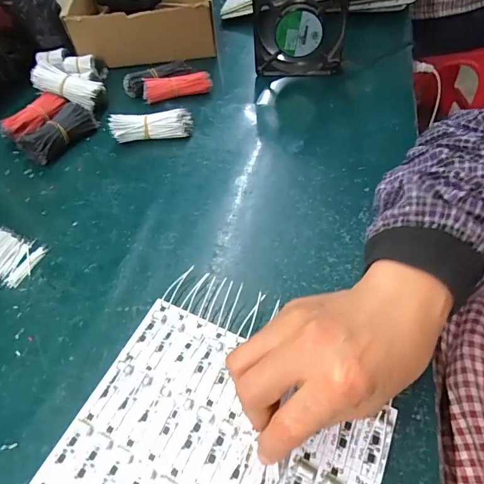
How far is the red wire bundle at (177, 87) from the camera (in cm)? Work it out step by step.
Edges: (143, 92), (212, 82)
True size ≈ 9.7 cm
Size in the image = √((212 - 143)² + (92 - 82)²) = 70 px
Focal length ≈ 390 px
Depth = focal length × true size / size in the image = 390 × 9.7 / 70 = 54.0 cm
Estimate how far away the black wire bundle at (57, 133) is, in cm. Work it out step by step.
Edges: (28, 156), (90, 111)
True size ≈ 9.7 cm
Size in the image = √((90 - 28)² + (156 - 111)²) = 77 px
Depth = focal length × true size / size in the image = 390 × 9.7 / 77 = 49.1 cm
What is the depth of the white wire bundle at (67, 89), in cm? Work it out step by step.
Edges: (31, 70), (98, 97)
True size ≈ 9.9 cm
Size in the image = √((98 - 31)² + (97 - 70)²) = 72 px
Depth = focal length × true size / size in the image = 390 × 9.9 / 72 = 53.6 cm
